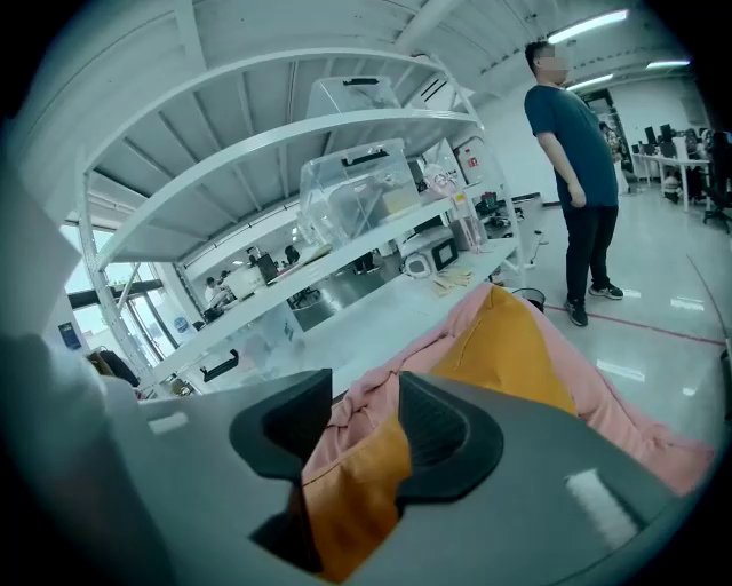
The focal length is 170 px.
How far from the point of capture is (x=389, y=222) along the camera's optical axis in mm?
595

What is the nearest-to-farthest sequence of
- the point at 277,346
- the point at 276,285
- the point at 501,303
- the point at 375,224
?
the point at 501,303
the point at 276,285
the point at 375,224
the point at 277,346

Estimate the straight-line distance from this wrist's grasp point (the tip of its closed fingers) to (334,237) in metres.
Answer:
0.547

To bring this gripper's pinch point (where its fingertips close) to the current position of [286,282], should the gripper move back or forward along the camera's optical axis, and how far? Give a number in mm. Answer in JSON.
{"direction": "forward", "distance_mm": 341}

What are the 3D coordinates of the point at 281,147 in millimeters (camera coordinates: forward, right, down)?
(454, -283, -471)

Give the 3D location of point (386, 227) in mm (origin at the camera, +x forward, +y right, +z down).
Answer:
(544, 66, -194)

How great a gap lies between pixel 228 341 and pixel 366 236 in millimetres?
564

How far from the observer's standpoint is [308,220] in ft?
2.382

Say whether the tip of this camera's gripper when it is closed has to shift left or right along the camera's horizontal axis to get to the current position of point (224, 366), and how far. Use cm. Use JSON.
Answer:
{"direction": "left", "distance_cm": 44.4}

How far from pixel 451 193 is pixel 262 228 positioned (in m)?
5.076

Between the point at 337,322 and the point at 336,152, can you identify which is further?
the point at 337,322

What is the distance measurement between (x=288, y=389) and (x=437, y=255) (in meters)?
1.030

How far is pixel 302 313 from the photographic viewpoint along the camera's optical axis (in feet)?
10.262

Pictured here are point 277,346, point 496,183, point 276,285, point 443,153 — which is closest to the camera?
point 276,285

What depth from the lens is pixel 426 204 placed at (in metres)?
0.695

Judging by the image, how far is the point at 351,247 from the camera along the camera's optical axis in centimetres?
50.7

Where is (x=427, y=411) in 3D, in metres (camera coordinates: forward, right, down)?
(0.069, 0.029, 0.059)

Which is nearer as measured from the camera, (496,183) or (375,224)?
(375,224)

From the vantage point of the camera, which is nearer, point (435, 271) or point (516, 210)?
point (435, 271)

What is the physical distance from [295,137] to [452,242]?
3.233 ft

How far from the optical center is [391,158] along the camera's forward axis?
22.06 inches

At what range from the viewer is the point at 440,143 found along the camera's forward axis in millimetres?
1036

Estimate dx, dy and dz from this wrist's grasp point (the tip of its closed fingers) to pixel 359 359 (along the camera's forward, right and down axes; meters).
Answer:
(0.509, -0.016, 0.222)

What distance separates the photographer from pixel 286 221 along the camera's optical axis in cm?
443.2

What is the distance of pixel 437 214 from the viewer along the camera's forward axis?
2.025 feet

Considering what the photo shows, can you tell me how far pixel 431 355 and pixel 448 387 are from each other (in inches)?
7.69

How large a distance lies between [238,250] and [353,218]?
17.137ft
